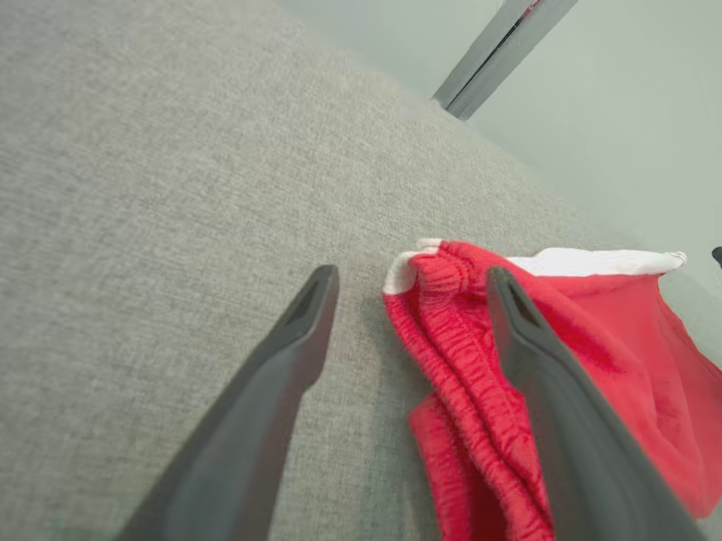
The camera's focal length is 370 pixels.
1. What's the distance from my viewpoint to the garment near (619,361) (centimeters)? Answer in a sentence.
From the lens, the garment near (619,361) is about 17.1 cm away.
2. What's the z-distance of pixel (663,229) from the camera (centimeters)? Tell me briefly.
Looking through the camera, pixel (663,229) is about 74.0 cm away.
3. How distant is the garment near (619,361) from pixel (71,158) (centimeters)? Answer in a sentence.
In the real scene, pixel (71,158) and the garment near (619,361) are separated by 24.7 cm, point to point.
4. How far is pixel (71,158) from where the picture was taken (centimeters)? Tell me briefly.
In camera coordinates, pixel (71,158) has a depth of 13.0 cm.
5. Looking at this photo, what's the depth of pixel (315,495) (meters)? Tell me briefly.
Along the camera's viewing axis, pixel (315,495) is 0.116 m out.
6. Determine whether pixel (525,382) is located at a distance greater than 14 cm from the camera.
no
